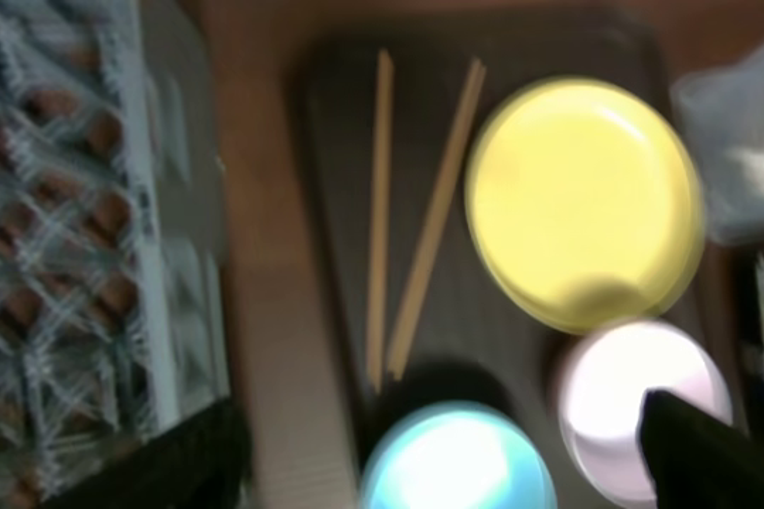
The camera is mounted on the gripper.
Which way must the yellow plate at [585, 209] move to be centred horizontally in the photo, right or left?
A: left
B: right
A: left
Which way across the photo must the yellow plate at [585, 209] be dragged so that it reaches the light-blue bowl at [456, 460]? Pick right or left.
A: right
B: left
B: left
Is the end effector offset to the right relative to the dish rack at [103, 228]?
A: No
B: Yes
B: Yes
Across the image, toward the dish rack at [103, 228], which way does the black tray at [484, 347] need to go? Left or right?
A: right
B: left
B: left
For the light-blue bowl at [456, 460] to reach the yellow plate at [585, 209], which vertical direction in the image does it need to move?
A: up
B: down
A: up
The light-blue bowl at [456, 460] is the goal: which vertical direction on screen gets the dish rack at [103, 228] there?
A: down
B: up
A: down
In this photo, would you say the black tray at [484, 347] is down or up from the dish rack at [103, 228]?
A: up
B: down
B: down
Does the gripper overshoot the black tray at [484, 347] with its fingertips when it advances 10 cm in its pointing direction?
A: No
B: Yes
A: No
